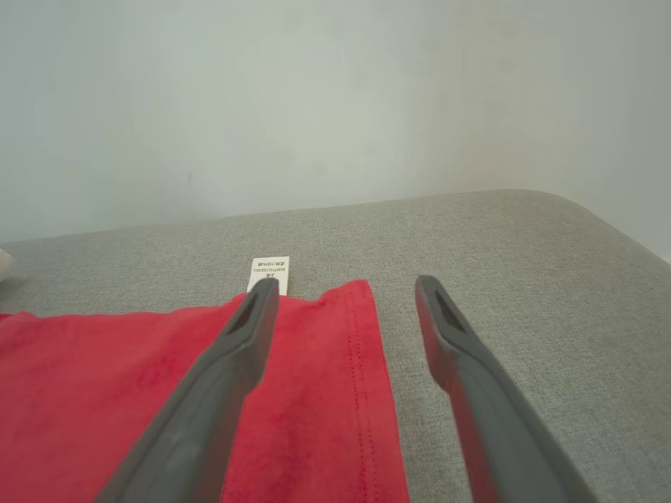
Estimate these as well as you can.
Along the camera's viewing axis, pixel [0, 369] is 191 mm out.
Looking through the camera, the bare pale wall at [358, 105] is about 466 mm away.
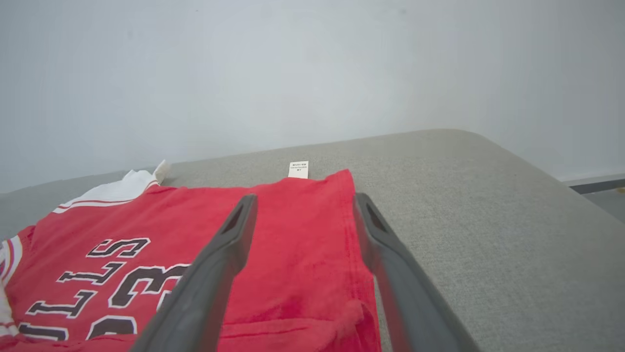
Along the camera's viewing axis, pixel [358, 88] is 546 mm out.
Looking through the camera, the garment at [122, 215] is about 283 mm away.
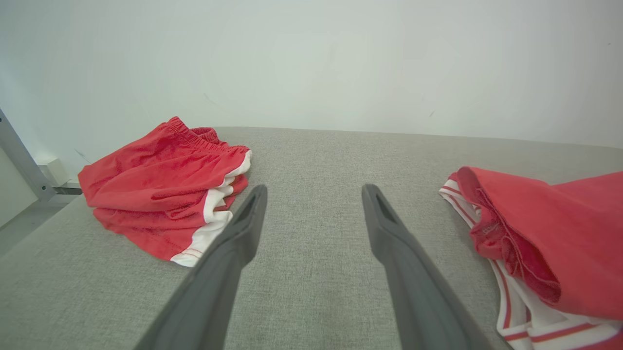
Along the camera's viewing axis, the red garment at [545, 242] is 171 mm out.
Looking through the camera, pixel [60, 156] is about 715 mm away.
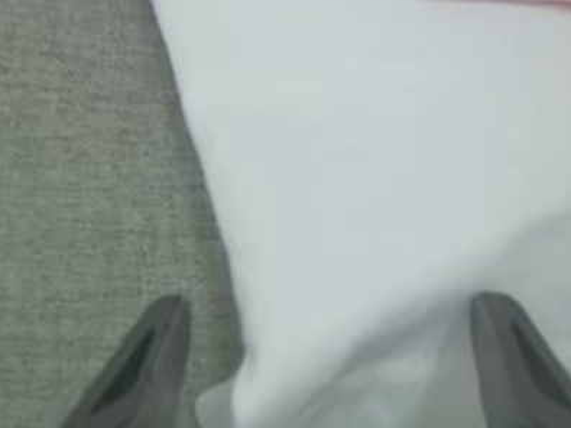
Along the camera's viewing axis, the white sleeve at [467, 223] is 112 mm out.
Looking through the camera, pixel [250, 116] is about 126 mm away.
